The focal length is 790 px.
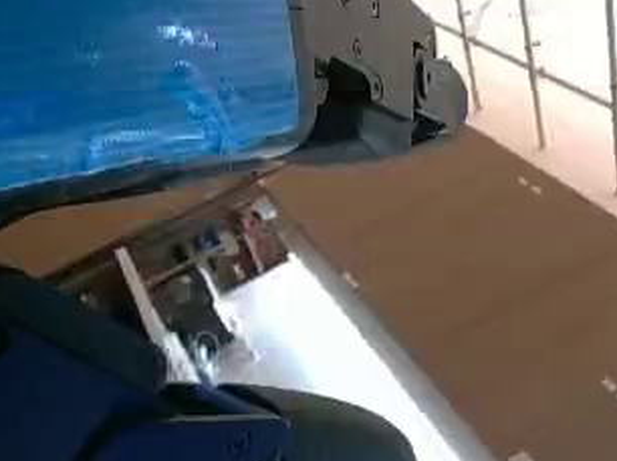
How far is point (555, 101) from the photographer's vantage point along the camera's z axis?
3904mm

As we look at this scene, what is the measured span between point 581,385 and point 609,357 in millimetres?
128

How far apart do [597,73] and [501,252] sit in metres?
1.370

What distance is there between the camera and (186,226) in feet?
13.796

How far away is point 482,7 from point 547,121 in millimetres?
741

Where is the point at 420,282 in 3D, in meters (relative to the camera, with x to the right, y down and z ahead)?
(0.392, 0.186, 2.765)

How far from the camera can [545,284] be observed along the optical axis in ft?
8.376

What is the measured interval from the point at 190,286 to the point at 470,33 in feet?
6.831

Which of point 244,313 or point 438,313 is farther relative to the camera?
point 244,313

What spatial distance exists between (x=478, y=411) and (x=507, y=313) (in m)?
0.398

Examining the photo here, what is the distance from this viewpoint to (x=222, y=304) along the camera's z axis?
3.701 metres

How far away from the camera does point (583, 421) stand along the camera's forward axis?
2093mm

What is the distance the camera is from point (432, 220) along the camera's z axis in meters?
3.027

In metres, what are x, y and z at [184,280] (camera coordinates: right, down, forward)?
(-0.592, 0.246, 3.789)

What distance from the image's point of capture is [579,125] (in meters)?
3.768

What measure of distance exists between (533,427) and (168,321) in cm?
189.0

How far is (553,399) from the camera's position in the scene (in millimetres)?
2186

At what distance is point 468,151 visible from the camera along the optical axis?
3.306 metres

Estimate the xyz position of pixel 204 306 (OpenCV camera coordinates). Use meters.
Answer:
(-0.478, 0.358, 3.650)
